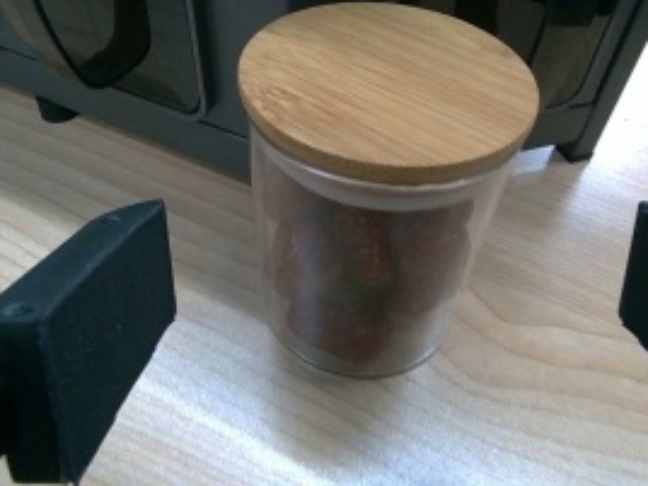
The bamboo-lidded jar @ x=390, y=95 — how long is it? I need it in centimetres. 8.1 centimetres
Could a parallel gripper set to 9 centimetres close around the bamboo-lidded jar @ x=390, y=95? Yes
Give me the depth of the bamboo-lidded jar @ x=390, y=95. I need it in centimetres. 9.0 centimetres
